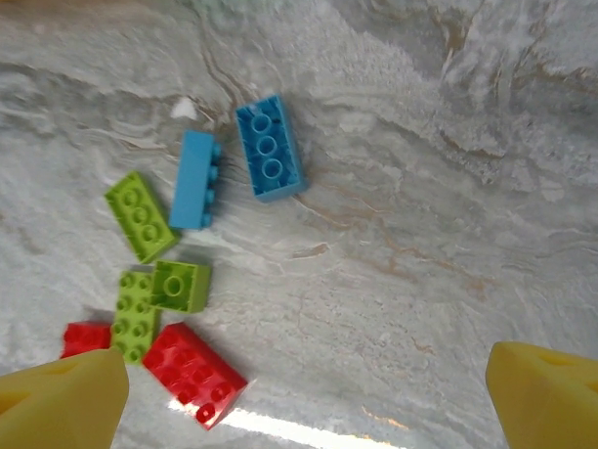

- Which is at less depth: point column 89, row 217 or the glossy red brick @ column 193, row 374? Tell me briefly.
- That would be the glossy red brick @ column 193, row 374.
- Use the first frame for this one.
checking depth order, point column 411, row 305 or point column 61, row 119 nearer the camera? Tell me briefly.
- point column 411, row 305
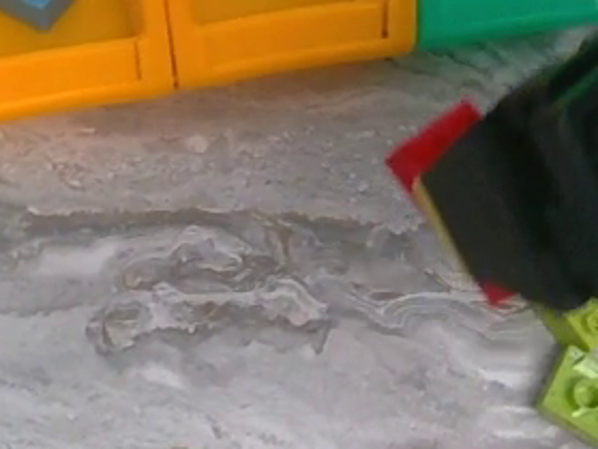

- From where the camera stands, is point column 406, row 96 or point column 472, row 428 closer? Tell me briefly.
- Pretty sure it's point column 472, row 428.
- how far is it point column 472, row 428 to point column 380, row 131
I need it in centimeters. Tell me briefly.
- Estimated: 14.9cm.
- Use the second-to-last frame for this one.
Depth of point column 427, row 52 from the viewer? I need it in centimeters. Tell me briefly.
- Estimated at 25.1cm.
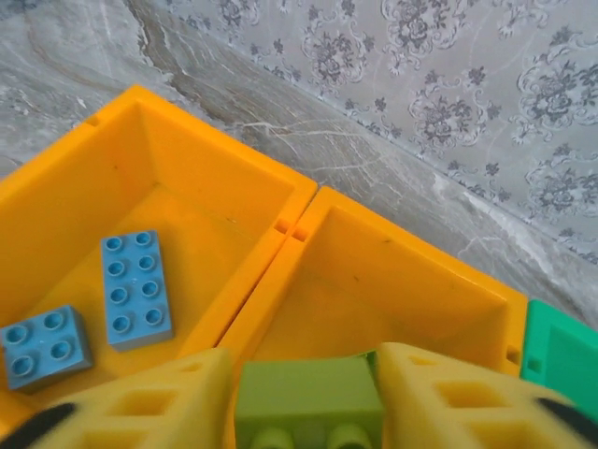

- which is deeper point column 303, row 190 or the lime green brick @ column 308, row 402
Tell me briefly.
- The more distant is point column 303, row 190.
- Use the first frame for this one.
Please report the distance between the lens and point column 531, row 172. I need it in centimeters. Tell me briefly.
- It's roughly 22.5cm from the lens.
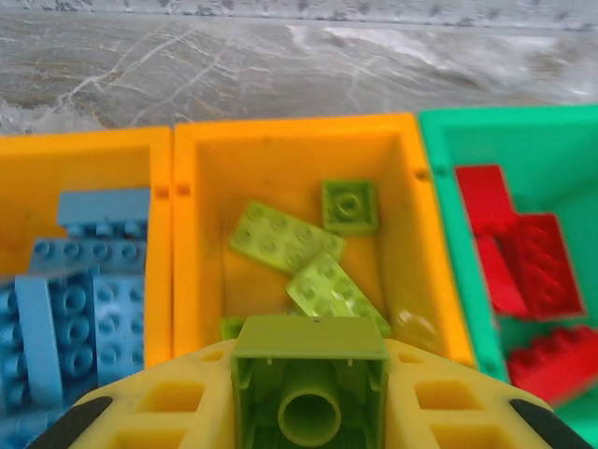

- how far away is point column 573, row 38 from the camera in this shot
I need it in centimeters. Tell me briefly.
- About 31.5cm.
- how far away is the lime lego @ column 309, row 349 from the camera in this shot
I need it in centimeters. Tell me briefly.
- It's 7.3cm away.
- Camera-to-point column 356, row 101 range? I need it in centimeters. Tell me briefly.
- 27.8cm, roughly.
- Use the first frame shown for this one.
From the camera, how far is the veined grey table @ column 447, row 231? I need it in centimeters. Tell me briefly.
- The camera is 23.2cm from the veined grey table @ column 447, row 231.
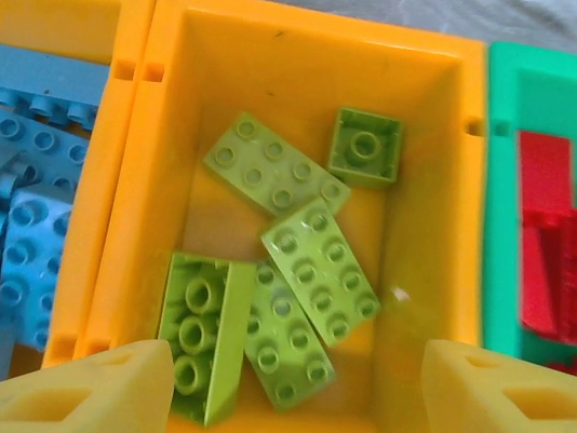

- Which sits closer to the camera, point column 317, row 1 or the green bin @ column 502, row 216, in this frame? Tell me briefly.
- I'd say the green bin @ column 502, row 216.
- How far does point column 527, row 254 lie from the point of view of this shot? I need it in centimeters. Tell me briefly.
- 18.9cm or so.
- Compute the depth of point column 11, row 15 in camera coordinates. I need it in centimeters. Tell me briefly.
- Approximately 15.6cm.
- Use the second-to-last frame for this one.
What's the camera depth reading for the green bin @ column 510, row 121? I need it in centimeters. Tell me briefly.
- Looks like 18.8cm.
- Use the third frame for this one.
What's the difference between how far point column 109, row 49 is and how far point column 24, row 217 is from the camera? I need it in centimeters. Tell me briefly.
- About 16.2cm further away.
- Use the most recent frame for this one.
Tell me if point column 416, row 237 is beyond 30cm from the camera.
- No
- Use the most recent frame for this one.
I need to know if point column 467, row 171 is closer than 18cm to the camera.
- Yes
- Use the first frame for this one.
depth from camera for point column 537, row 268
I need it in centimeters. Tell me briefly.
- 21.7cm.
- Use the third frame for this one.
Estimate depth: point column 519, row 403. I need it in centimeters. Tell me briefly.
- 6.1cm.
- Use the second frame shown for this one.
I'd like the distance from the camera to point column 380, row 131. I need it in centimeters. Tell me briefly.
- Maybe 42.7cm.
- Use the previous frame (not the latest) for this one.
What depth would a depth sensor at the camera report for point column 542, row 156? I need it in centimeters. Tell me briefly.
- Maybe 21.4cm.
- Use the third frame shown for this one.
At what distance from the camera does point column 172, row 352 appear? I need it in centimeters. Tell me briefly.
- Looks like 20.6cm.
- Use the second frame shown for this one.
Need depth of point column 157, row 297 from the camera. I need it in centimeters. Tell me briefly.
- 36.8cm from the camera.
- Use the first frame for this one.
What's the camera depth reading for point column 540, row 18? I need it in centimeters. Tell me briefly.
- It's about 23.5cm away.
